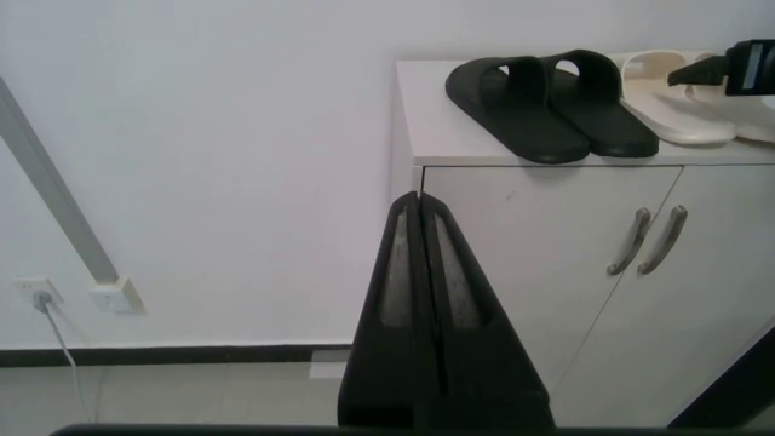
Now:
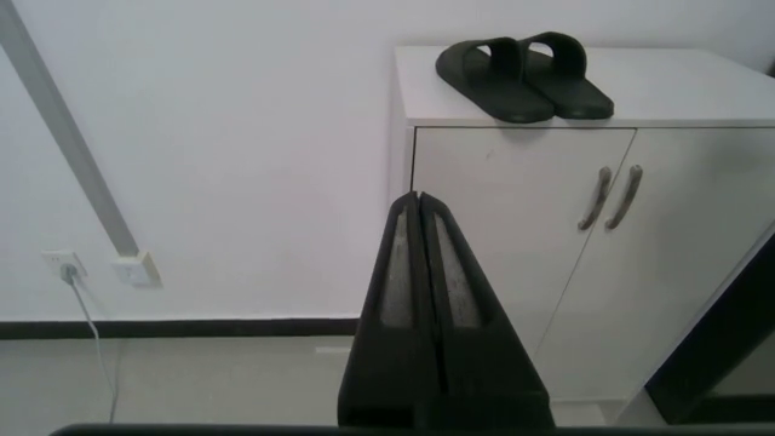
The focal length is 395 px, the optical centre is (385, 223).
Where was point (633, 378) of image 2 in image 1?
[655, 418]
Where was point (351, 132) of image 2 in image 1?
[348, 152]
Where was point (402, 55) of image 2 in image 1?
[405, 70]
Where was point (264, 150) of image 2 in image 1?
[252, 172]
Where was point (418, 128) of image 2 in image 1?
[427, 168]
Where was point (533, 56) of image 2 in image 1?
[558, 75]
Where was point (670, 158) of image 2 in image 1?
[719, 197]
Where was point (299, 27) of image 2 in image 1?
[289, 37]
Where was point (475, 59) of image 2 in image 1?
[491, 79]
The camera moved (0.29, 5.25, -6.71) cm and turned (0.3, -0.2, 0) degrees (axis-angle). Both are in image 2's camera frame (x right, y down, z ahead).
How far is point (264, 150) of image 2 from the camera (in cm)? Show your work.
Same point in image 1: (252, 172)
Lens distortion: small
Corrected for the turn = (252, 172) rotated by (-0.3, 0.2, 0) degrees = (254, 174)
Disparity in y = 174 − 150 = 24 px
Pixels from centre = 174 − 223 = -49 px
Depth = (focal length × move down − pixels from centre × move ahead) / disparity = (395 × 5.25 − (-49) × (-6.71)) / 24 = (2073.75 − 328.79) / 24 = 1744.96 / 24 = 72.7 cm
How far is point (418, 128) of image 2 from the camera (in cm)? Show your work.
Same point in image 1: (427, 168)
Lens distortion: small
Corrected for the turn = (427, 168) rotated by (-0.3, 0.2, 0) degrees = (428, 170)
Disparity in y = 170 − 128 = 42 px
Pixels from centre = 170 − 223 = -53 px
Depth = (focal length × move down − pixels from centre × move ahead) / disparity = (395 × 5.25 − (-53) × (-6.71)) / 42 = (2073.75 − 355.63) / 42 = 1718.12 / 42 = 40.9 cm
